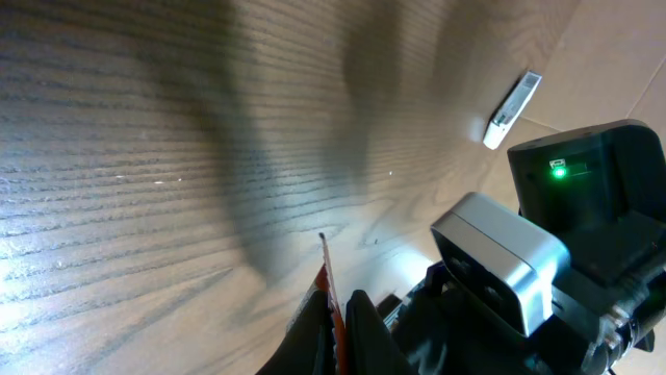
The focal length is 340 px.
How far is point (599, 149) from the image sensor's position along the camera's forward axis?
15.9cm

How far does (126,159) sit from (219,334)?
0.432ft

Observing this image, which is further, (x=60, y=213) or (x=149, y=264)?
(x=149, y=264)

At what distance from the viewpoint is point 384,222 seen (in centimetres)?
34.1

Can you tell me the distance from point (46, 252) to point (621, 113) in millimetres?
838

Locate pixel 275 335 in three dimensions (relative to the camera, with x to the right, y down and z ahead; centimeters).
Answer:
(-4.7, 11.4, 26.1)

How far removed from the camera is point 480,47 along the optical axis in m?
0.32

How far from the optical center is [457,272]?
13.8 centimetres

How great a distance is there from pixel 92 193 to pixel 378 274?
36.1cm

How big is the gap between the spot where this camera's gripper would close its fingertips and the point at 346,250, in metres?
0.20

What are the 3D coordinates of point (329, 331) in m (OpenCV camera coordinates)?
(-0.001, 0.033, 0.077)

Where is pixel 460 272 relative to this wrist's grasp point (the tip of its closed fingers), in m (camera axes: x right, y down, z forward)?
(0.051, 0.000, 0.040)

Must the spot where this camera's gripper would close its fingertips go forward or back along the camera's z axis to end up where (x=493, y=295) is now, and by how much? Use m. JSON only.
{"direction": "forward", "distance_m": 0.025}

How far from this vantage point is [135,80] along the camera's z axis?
9.6cm

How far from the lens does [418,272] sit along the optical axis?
2.165ft

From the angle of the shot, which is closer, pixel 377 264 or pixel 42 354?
pixel 42 354

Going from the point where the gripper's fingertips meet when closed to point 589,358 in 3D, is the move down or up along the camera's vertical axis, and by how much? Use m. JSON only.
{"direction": "down", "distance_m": 0.033}

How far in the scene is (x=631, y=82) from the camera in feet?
2.03

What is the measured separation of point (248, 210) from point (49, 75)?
0.10 meters

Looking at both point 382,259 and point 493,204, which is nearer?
point 493,204

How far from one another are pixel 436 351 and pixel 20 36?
17.5cm

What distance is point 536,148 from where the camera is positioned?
0.18 metres

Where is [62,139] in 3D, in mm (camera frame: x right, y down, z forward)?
(-73, -13, 89)

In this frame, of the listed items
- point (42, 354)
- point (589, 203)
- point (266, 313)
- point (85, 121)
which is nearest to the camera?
point (85, 121)

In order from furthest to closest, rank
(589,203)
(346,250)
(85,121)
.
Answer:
(346,250) → (589,203) → (85,121)

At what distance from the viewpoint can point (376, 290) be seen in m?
0.45

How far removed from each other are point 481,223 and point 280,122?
3.66 inches
